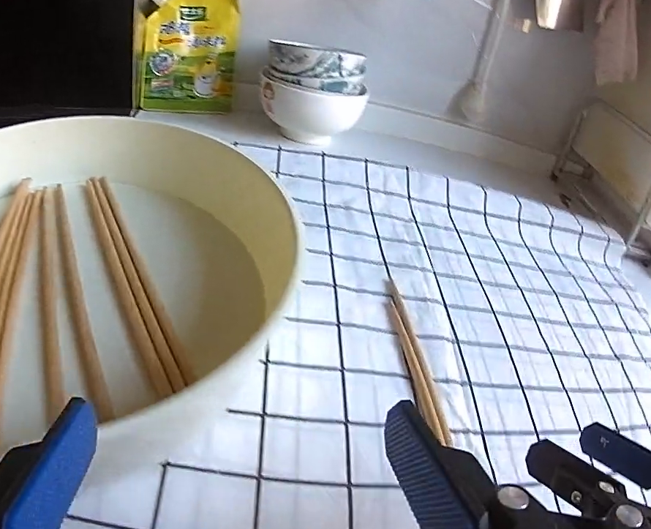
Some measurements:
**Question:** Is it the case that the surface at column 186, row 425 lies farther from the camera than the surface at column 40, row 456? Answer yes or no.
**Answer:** Yes

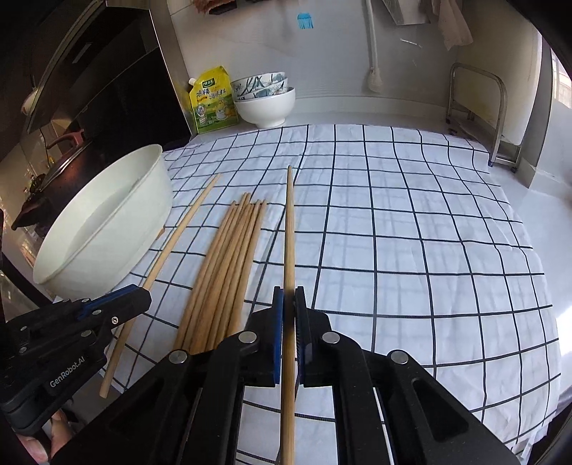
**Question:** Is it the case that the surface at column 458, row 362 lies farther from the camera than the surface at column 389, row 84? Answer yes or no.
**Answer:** No

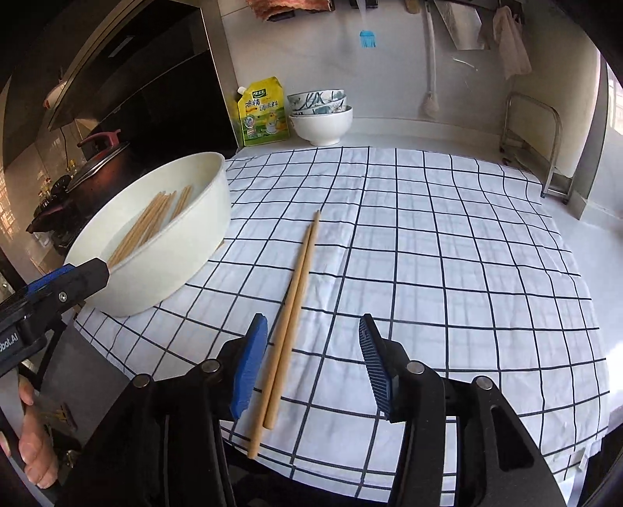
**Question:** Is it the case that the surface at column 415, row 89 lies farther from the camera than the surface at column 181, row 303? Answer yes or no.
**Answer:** Yes

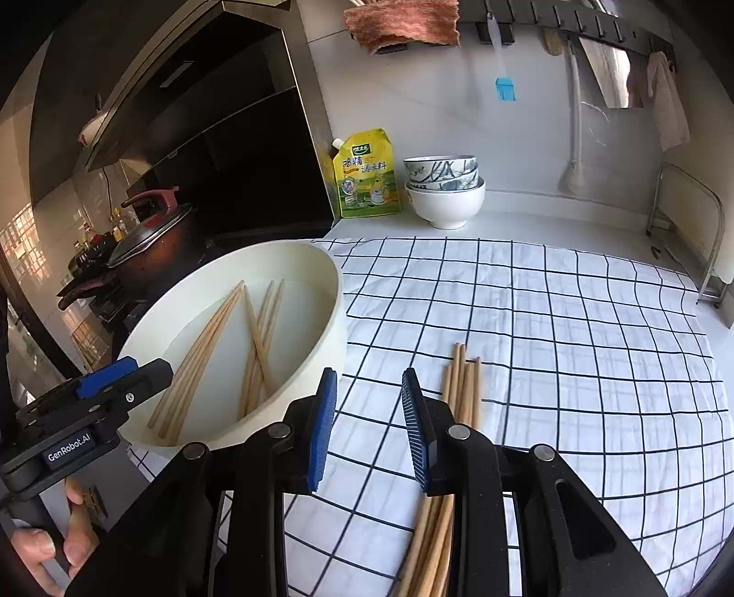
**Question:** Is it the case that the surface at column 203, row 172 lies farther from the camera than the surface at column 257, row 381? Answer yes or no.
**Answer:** Yes

